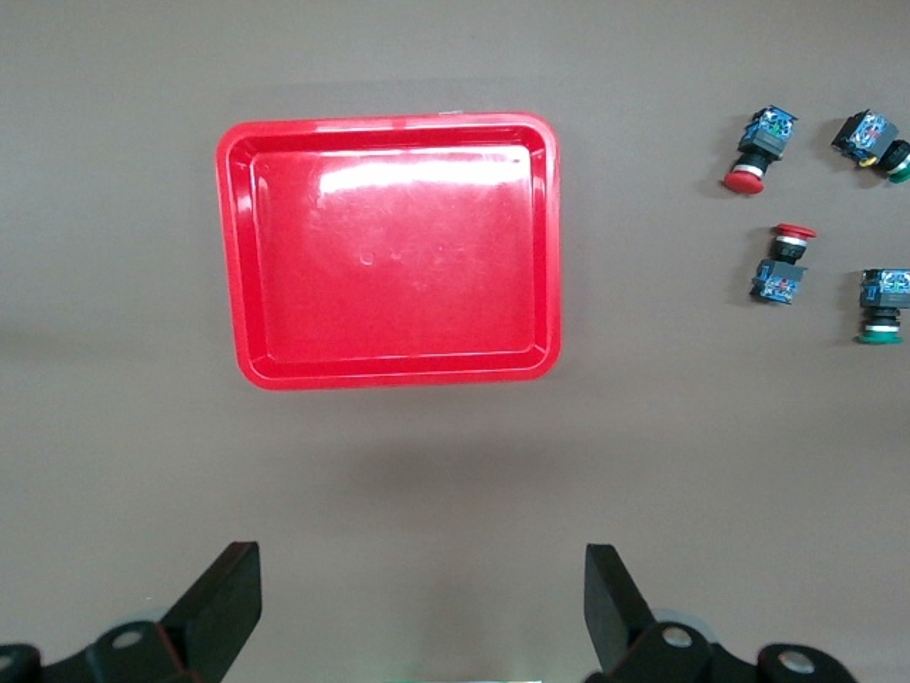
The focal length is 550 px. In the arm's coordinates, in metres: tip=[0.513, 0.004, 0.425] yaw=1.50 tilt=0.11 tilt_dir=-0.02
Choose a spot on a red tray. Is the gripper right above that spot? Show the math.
Red tray: at (393, 242)
Spot straight below the gripper: (447, 326)
Offset right in the picture ~ -0.054 m
Offset up in the picture ~ 0.088 m
Picture right, in the arm's axes = (cos(yaw), sin(yaw)) = (cos(1.50), sin(1.50)) = (0.071, 0.997)
Picture up, in the arm's axes = (-sin(yaw), cos(yaw)) = (-0.997, 0.071)
Move = offset right * picture right + offset up * picture up = -0.054 * (0.071, 0.997) + 0.088 * (-0.997, 0.071) = (-0.092, -0.048) m
New position = tip + move = (0.513, 0.004) + (-0.092, -0.048) = (0.421, -0.044) m
Length of the move = sqrt((-0.092)**2 + (-0.048)**2) = 0.104 m
Lined up (within 0.02 m)? 0.104 >= 0.02, so no
